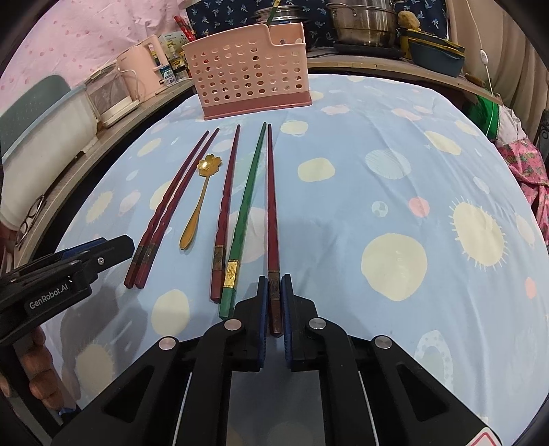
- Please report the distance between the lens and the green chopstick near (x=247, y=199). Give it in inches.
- 6.9 in
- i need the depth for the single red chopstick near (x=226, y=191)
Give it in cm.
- 18.5 cm
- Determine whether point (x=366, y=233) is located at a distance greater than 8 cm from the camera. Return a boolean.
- true
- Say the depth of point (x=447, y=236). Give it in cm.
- 12.0 cm
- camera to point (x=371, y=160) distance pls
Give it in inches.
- 7.1 in
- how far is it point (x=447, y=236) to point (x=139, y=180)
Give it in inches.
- 13.7 in
